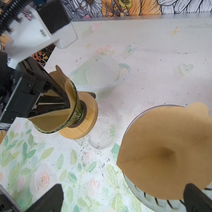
If I'm the end effector, what's the offset to the coffee filter at pixel 69,90 from my fingertips?
8.1 cm left, then 3.5 cm up, then 13.2 cm forward

In image terms, is the green dripper at pixel 76,114 left of the end effector? True or false?
true

